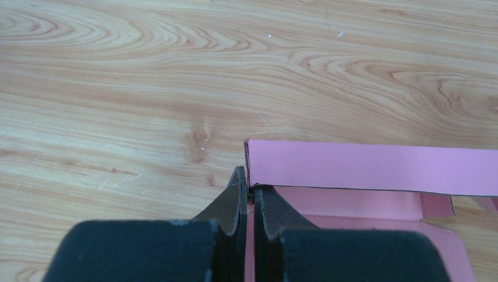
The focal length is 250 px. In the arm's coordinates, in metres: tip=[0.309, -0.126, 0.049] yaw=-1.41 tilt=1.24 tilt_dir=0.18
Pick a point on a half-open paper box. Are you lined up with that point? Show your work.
Half-open paper box: pixel (393, 183)
Going straight down, the gripper lands at: (251, 173)
Error right in the picture ≈ 0.060 m
Error up in the picture ≈ -0.014 m
Picture right, in the arm's axes = (cos(yaw), sin(yaw)) = (cos(-1.41), sin(-1.41)) = (0.160, -0.987)
Picture up, in the arm's axes = (-sin(yaw), cos(yaw)) = (0.987, 0.160)
Move = error right · picture right + error up · picture up = 0.060 · (0.160, -0.987) + (-0.014) · (0.987, 0.160) = (-0.004, -0.061) m
Target = tip + move = (0.309, -0.126) + (-0.004, -0.061) = (0.305, -0.187) m
Distance to move = √((-0.004)² + (-0.061)²) = 0.061 m
Lined up (within 0.02 m)? 0.061 ≥ 0.02, so no
